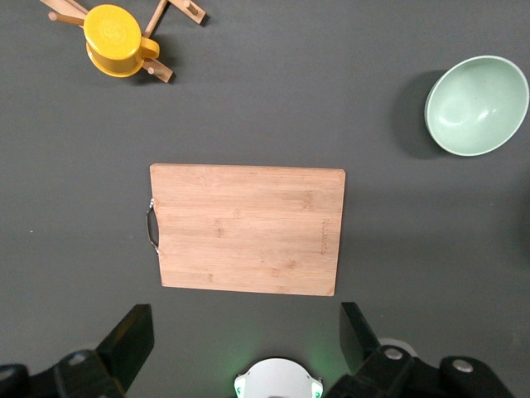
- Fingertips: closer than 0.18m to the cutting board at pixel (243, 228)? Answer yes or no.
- No.
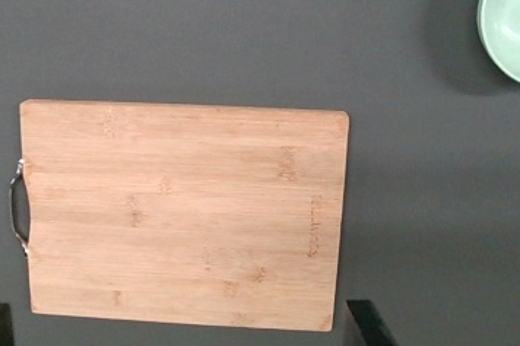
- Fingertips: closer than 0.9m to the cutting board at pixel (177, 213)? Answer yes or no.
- Yes.
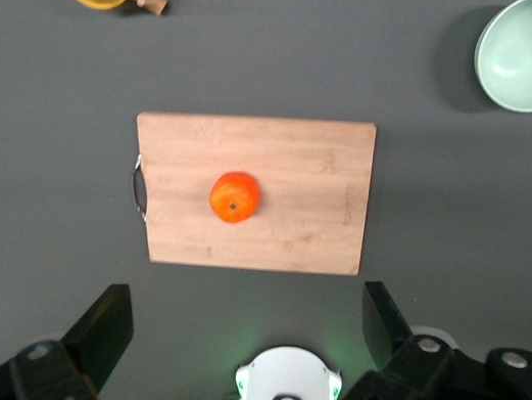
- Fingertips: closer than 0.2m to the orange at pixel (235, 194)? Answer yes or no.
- No.
